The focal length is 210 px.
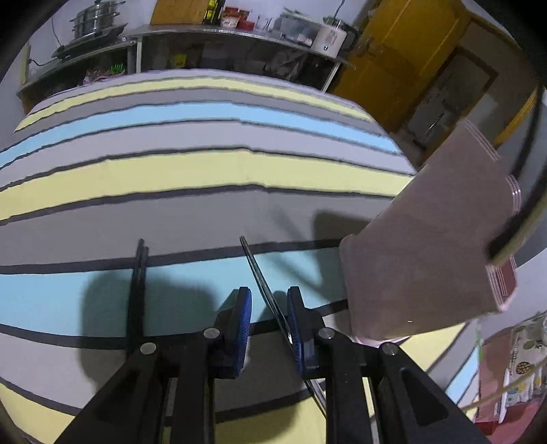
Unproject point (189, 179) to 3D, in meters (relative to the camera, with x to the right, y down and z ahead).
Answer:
(-0.066, -0.048, 0.156)

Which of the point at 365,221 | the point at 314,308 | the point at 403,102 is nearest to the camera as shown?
the point at 314,308

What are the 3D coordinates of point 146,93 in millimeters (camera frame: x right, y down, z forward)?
(-176, -205, 203)

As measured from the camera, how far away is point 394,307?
10.8 cm

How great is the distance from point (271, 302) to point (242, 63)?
1401 mm

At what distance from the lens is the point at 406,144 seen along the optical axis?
2.494 metres

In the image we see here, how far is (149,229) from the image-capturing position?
128 millimetres

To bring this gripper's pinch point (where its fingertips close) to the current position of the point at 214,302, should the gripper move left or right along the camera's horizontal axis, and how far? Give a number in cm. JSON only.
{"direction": "left", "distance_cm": 3.4}

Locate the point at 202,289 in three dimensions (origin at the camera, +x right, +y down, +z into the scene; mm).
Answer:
(-42, 31, 122)

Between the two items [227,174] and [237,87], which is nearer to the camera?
[227,174]

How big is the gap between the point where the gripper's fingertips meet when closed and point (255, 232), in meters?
0.046

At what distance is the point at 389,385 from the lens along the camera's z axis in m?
0.044

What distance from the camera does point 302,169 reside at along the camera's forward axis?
0.202 meters

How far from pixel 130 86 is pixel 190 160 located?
227 mm

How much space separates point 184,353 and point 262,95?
333 mm

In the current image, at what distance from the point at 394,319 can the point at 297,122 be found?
25.6cm

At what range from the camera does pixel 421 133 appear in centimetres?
248.2

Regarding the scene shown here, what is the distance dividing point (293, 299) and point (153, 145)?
18.1 cm

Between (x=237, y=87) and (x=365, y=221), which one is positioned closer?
(x=365, y=221)

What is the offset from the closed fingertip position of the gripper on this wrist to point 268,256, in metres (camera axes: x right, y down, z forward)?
(-0.001, -0.022, 0.015)

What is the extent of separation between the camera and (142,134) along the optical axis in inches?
6.49

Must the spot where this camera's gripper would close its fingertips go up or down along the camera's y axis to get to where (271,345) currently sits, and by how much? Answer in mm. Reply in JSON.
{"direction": "down", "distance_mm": 31}

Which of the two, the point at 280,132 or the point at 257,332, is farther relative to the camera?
the point at 280,132

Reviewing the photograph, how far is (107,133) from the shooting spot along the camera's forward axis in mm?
153

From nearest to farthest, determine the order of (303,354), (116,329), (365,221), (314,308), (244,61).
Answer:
(303,354) < (116,329) < (314,308) < (365,221) < (244,61)

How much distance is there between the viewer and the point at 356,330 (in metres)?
0.136

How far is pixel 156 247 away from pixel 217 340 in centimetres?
8.1
